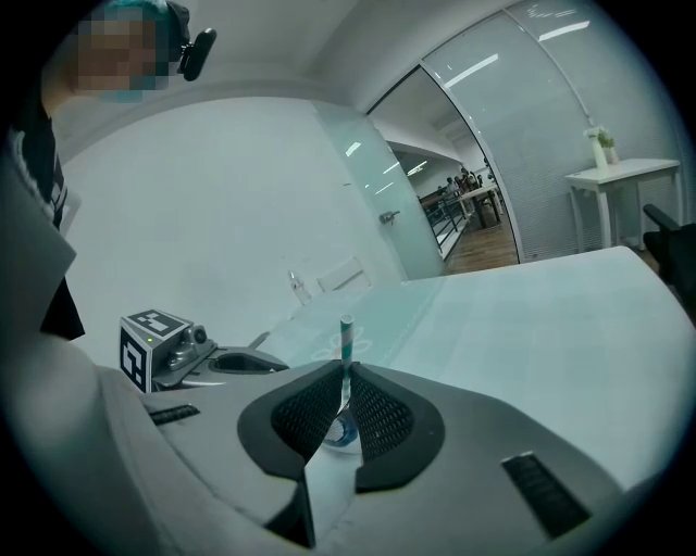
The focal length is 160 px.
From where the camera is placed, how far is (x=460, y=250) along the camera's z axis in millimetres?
2385

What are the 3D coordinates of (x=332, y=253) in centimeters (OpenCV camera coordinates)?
(-10.2, -16.4, 108.1)

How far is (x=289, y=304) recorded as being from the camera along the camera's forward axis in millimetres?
891

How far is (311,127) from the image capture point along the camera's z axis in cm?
111.1

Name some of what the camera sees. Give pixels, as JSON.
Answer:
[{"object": "striped straw", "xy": [346, 345]}]

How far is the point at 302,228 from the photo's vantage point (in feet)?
3.241

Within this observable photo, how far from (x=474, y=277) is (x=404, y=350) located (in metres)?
0.251

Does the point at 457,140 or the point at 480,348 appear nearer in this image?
the point at 480,348

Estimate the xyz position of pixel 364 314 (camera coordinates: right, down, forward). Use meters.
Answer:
(0.051, 0.107, 0.476)

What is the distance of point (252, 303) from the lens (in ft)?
2.565

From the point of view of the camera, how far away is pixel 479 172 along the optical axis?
314.9 centimetres

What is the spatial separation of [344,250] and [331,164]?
2.402 feet

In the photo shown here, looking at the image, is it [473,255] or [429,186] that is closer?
[473,255]

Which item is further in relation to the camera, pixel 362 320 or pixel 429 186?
pixel 429 186

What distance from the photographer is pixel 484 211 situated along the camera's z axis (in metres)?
3.387

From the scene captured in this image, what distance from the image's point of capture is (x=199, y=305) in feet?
2.067

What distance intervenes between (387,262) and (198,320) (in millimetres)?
1338

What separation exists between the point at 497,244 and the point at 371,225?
6.477 feet
